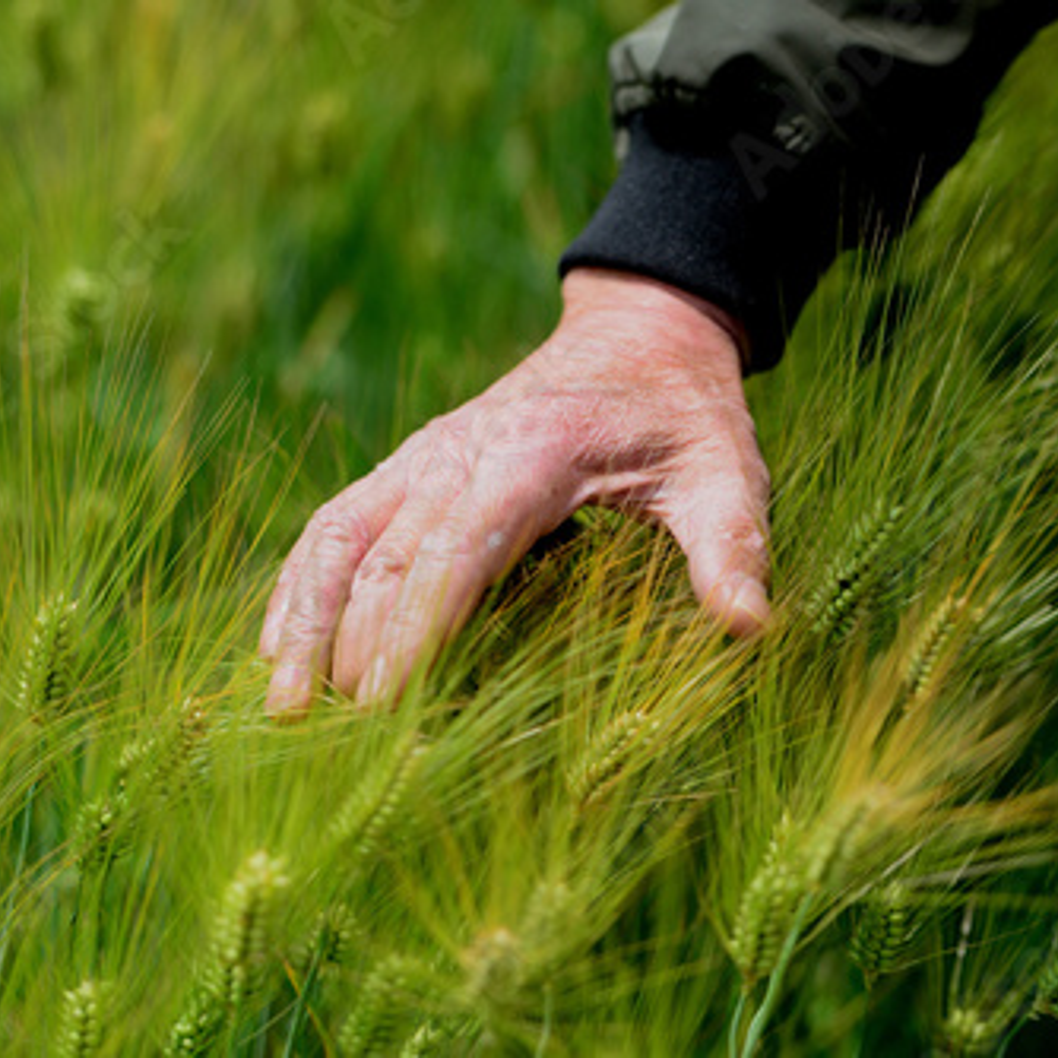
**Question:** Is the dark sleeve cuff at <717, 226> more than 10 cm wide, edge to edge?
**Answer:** No.

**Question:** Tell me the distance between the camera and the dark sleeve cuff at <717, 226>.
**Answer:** 59.0 cm.

